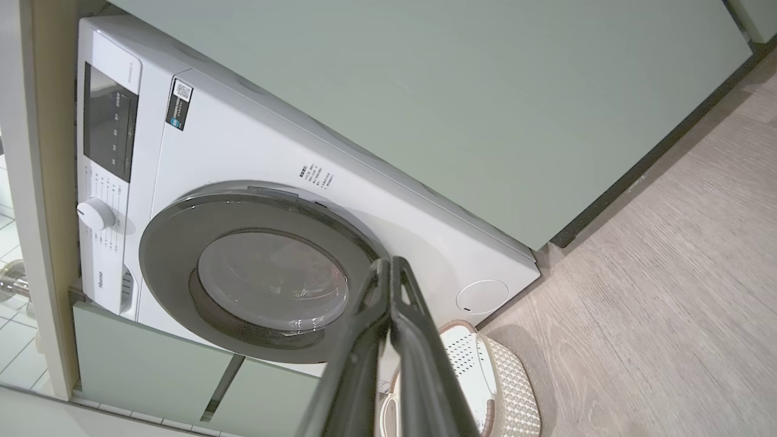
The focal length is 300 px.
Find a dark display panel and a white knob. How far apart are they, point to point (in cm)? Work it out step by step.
Dark display panel: pixel (109, 130), depth ≈ 42.8 cm
White knob: pixel (96, 213), depth ≈ 49.0 cm
Gap across the image ≈ 14.8 cm
Depth gap = 49.0 - 42.8 = 6.2 cm
Straight-line distance = √(gap across the image² + depth gap²) = √(14.8² + 6.2²) = 16.0 cm
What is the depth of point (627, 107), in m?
0.410
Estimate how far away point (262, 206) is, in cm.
44.2
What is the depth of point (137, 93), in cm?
39.4
